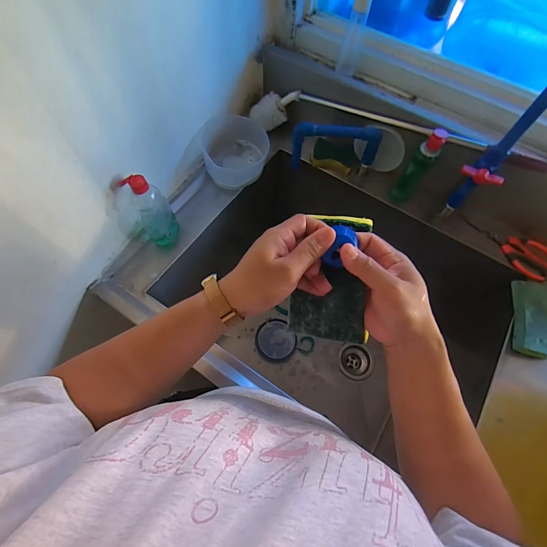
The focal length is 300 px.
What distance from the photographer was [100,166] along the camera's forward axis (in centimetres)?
45.4

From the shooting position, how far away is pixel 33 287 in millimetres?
441

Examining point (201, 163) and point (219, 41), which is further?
point (201, 163)

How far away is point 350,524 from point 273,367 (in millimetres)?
707

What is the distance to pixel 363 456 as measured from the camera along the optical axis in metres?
0.238

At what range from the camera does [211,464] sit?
0.197 metres

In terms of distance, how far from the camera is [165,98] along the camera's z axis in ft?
1.663

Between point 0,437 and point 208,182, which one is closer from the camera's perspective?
point 0,437

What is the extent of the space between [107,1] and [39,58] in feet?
0.373

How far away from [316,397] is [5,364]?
27.11 inches

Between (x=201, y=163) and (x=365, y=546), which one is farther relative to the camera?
(x=201, y=163)

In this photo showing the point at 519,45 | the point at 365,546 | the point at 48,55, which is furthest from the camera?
the point at 519,45

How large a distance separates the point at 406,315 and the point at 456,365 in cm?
61.2

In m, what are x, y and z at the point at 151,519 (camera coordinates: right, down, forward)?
(-0.063, 0.127, 0.156)

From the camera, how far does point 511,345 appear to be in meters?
0.545

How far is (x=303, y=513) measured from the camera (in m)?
0.179

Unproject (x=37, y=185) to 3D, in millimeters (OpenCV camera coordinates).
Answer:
(-300, -111, 383)

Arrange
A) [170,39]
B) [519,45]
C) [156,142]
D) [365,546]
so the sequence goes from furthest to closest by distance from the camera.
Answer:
[519,45], [156,142], [170,39], [365,546]

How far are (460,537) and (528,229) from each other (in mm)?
668

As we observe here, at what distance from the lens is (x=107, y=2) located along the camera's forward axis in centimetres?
36.1

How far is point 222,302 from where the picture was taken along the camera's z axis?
0.284m

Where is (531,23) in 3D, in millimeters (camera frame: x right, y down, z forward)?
(526, -509, 614)

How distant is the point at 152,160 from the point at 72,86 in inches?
7.03
